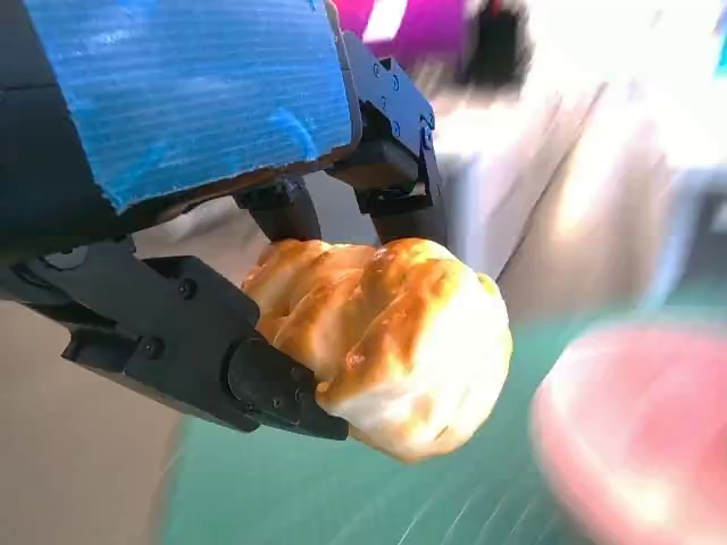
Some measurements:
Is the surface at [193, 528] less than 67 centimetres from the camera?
Yes

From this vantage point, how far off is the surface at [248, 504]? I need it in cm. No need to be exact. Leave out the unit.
32

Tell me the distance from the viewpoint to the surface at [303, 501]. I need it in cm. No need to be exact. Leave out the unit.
32

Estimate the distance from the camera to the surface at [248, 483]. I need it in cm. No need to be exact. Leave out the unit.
33

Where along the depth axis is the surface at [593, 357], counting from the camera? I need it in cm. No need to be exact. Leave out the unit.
32

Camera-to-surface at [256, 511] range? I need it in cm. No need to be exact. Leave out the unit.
31

